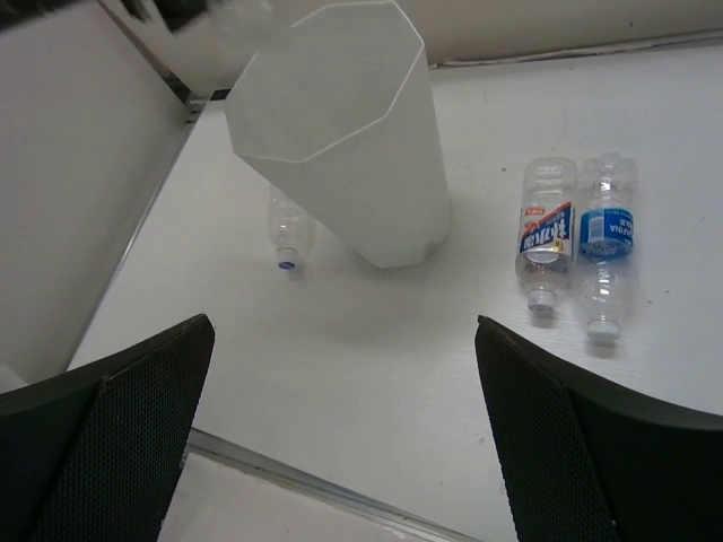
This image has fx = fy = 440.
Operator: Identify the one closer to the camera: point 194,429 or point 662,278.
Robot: point 662,278
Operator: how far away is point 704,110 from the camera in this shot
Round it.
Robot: approximately 23 inches
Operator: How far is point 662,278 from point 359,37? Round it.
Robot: approximately 17 inches
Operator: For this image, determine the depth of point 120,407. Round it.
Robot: approximately 4 inches
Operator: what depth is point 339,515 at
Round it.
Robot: approximately 21 inches
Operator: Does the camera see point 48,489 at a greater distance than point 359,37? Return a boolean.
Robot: false
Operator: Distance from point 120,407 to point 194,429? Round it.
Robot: approximately 25 inches
